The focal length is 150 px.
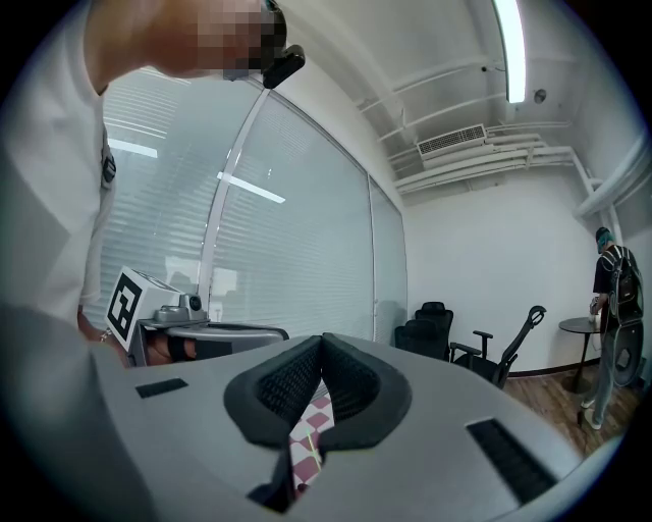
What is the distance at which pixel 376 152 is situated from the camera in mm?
1673

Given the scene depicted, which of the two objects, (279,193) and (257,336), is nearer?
(257,336)

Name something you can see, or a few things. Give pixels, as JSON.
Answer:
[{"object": "round side table", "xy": [577, 326]}, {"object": "air vent", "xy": [452, 139]}, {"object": "person", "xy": [608, 320]}]

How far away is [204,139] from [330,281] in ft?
2.805

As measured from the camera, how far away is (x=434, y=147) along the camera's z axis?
53.57 inches

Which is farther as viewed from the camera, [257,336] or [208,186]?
[208,186]

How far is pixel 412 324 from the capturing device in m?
1.280

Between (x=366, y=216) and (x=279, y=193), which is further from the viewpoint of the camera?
(x=366, y=216)

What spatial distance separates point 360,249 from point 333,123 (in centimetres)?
106.4

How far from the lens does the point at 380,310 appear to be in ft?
3.995

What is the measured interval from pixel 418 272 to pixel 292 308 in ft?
6.630

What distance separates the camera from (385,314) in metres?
1.288

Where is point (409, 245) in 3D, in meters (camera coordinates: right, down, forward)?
(1.269, -0.191, 2.170)

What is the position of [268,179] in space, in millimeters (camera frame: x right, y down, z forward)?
(-246, -335, 599)

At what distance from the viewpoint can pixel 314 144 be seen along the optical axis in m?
0.858

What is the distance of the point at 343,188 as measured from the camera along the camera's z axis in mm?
1028

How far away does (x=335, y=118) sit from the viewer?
1078mm

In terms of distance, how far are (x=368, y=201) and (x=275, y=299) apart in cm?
112.8
